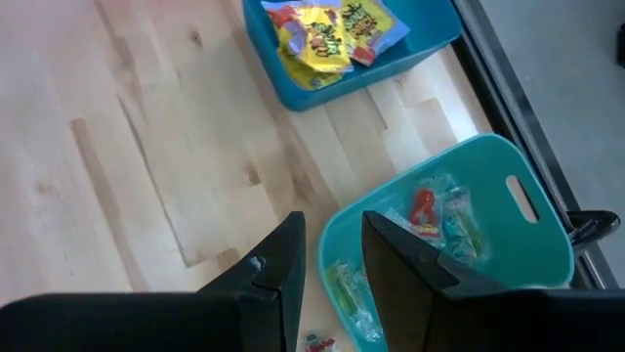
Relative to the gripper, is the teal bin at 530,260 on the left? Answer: no
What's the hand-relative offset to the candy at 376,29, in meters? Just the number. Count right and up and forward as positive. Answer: +0.060, +0.082, +0.280
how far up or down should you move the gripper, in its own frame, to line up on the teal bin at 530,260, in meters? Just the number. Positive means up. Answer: -0.118
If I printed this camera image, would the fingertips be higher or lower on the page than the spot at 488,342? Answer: higher
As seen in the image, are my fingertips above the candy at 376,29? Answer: no
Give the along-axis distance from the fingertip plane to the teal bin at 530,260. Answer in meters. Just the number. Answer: 0.146
